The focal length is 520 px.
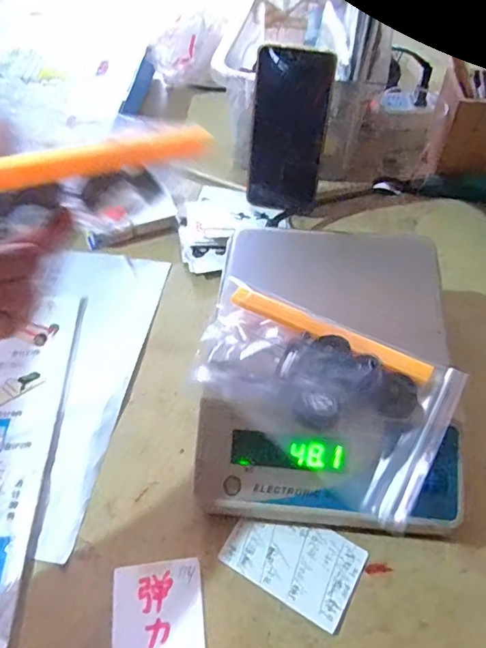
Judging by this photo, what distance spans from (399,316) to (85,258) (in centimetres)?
32.4

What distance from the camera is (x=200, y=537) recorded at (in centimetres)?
37.4

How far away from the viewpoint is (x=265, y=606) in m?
0.349

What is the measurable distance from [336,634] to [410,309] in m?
0.242

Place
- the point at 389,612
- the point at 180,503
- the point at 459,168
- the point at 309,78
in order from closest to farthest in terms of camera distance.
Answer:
1. the point at 389,612
2. the point at 180,503
3. the point at 309,78
4. the point at 459,168

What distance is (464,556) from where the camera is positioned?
36.6 cm

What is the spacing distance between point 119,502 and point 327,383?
0.184 meters

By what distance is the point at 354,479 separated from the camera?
1.180 ft

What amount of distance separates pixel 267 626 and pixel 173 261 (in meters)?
0.343

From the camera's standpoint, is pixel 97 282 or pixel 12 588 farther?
pixel 97 282

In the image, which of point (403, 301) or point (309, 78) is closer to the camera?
point (403, 301)

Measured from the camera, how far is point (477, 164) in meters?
0.599

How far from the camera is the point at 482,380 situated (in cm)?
44.7

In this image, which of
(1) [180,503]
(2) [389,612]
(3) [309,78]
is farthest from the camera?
(3) [309,78]

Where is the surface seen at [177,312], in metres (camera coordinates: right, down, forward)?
(-0.064, -0.012, 0.502)

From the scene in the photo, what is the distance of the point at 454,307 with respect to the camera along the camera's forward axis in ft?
1.601

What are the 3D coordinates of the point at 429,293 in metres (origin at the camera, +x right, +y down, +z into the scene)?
(0.155, -0.025, 0.432)

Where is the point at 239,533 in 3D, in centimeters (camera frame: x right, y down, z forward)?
(-0.3, 15.1, 37.4)

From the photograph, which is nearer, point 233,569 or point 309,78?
point 233,569

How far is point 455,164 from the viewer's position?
59.8cm

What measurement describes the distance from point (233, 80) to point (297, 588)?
47.8 centimetres

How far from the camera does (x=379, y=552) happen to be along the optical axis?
0.369m

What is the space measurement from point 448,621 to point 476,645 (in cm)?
2.0
